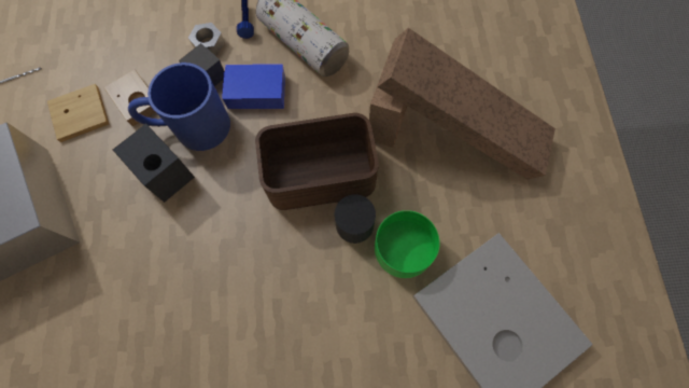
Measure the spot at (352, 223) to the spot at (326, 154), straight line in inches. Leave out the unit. 4
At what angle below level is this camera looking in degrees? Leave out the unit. 71
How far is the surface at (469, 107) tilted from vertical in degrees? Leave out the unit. 62
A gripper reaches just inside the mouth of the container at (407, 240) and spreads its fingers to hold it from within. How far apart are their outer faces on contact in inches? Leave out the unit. 3
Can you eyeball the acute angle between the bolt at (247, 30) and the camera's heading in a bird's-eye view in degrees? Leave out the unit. 3
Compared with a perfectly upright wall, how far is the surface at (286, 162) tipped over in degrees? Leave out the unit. 90
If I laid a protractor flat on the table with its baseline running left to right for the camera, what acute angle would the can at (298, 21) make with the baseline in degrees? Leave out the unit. 46
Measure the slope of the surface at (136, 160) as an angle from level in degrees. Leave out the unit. 0
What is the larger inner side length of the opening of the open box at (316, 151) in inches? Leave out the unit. 5
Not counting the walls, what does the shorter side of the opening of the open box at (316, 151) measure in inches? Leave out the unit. 3
